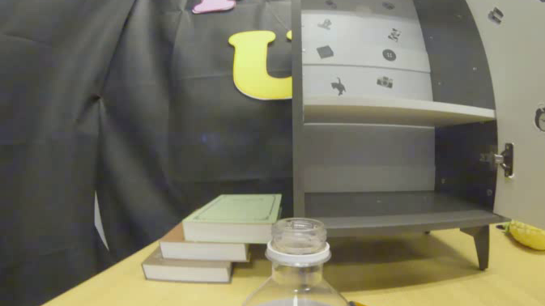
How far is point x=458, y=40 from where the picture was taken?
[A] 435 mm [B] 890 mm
[A] 435 mm

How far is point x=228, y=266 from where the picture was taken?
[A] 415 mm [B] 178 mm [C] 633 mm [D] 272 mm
[A] 415 mm

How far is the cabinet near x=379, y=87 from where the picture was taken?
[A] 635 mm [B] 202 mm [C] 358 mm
[A] 635 mm

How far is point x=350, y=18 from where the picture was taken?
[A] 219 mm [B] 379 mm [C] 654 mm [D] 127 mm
[C] 654 mm

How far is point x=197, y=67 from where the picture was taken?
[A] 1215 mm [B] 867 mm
[B] 867 mm

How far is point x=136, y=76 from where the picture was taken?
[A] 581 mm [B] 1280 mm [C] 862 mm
[C] 862 mm

